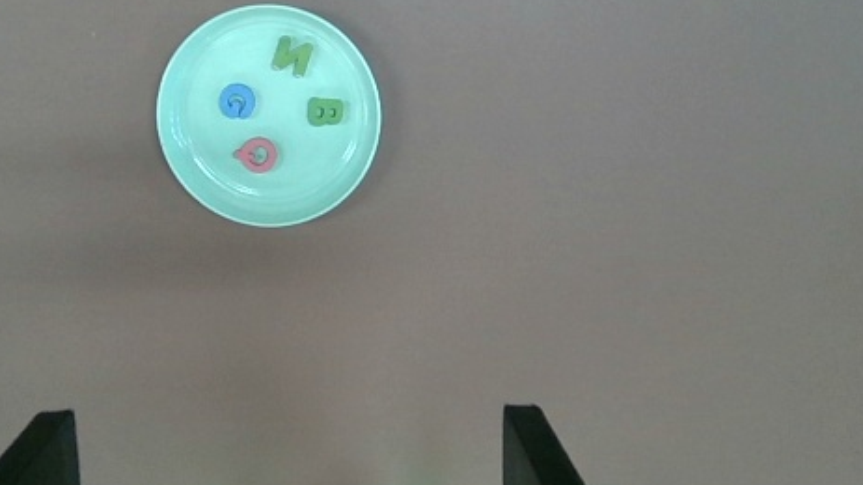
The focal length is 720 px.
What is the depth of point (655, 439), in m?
0.720
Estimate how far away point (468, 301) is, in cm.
69.5
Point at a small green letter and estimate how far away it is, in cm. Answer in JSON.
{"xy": [299, 56], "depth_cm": 64.9}
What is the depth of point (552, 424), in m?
0.719
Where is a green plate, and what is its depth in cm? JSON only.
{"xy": [269, 116], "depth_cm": 66.0}
